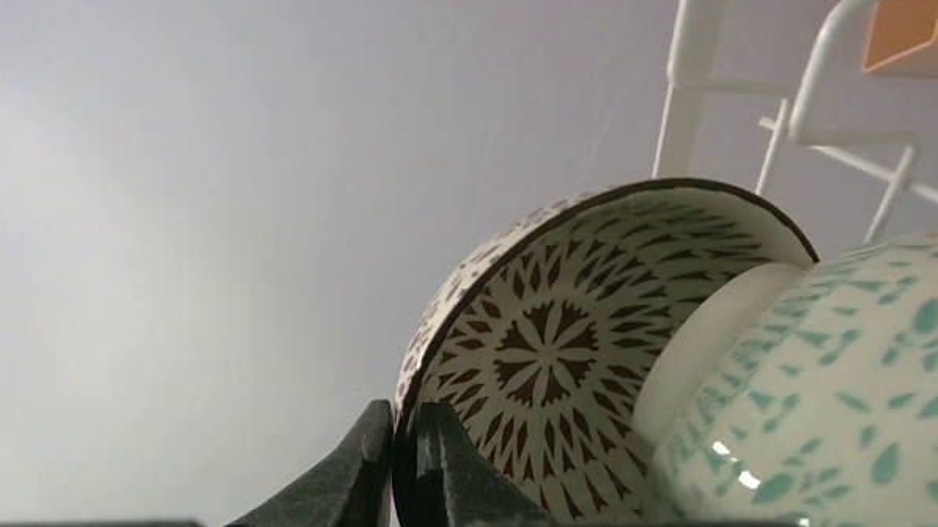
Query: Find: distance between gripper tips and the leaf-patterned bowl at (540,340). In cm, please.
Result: 4.8
